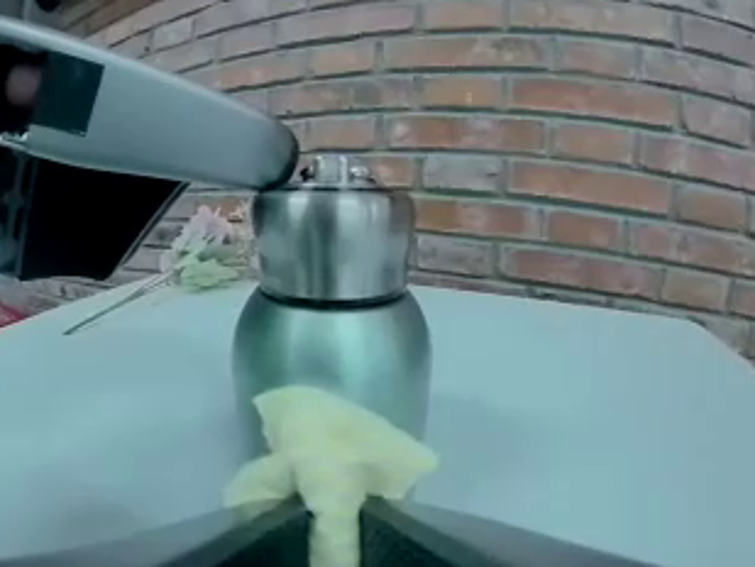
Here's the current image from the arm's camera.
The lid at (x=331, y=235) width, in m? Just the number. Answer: 0.048
